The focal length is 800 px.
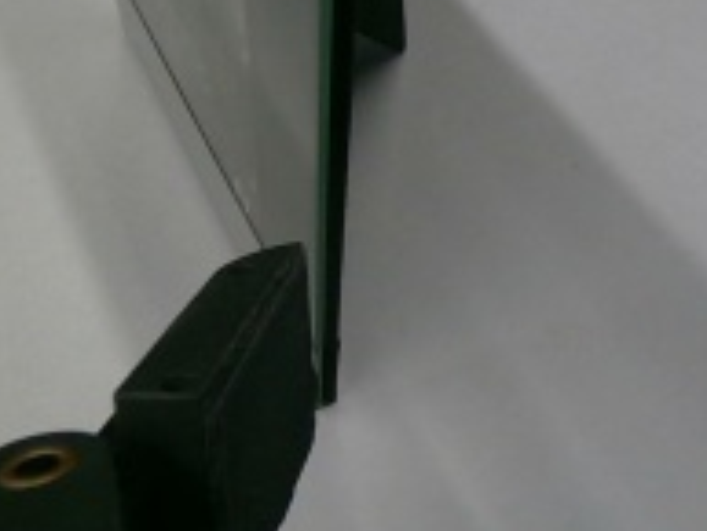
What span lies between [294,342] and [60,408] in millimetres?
141

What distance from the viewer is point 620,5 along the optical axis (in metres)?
0.251

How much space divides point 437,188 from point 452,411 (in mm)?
66

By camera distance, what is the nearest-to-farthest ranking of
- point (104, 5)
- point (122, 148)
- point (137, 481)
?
point (137, 481)
point (122, 148)
point (104, 5)

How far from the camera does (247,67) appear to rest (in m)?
0.163

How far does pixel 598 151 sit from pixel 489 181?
1.32 inches

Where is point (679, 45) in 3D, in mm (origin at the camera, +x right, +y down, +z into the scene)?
(104, -70, 239)

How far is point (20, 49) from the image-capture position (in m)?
0.284

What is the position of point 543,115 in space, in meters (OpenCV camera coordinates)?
(0.058, -0.045, 0.234)

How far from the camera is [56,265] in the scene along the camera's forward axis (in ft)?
0.776

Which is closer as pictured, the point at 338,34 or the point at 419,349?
the point at 338,34

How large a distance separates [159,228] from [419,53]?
0.315ft

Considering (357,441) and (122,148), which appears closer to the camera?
(357,441)

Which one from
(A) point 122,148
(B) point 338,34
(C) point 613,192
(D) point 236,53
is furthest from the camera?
(A) point 122,148

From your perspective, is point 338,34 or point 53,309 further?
point 53,309

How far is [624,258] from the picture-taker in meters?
0.205

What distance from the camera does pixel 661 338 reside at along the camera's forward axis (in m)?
0.193

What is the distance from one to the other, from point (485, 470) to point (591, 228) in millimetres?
72

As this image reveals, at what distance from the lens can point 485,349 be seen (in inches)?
7.87

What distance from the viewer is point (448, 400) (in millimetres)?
195

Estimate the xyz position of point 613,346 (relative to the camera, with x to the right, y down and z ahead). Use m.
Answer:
(0.066, 0.020, 0.194)

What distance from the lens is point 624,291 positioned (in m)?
0.201
